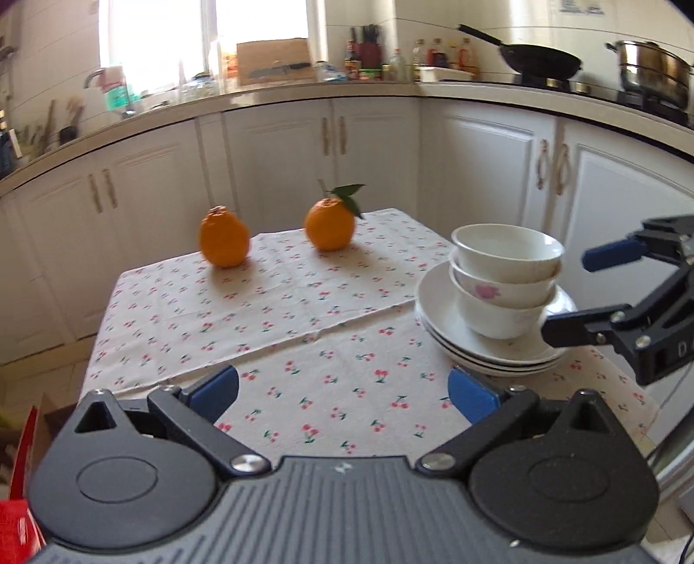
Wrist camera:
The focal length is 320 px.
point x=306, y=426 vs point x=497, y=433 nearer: Point x=497, y=433
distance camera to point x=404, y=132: 117.4 centimetres
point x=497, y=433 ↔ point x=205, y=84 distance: 153.6 centimetres
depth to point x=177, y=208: 98.7 centimetres
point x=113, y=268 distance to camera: 97.5 centimetres
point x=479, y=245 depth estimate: 30.5 centimetres
